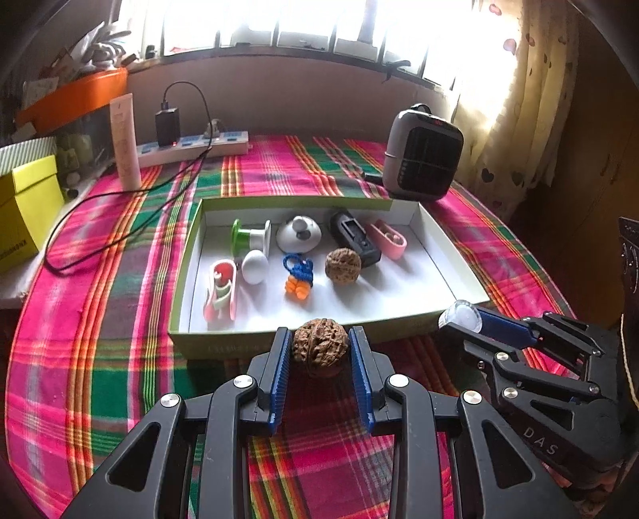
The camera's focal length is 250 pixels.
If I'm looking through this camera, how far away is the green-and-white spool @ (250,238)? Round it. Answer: It's about 8 in away.
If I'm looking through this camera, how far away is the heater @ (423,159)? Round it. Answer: It's about 12 in away.
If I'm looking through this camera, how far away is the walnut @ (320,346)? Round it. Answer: It's about 4 in away.
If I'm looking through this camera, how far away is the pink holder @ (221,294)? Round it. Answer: It's about 7 in away.
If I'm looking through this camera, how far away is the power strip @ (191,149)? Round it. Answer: It's about 13 in away.
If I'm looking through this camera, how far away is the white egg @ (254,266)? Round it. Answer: It's about 7 in away.
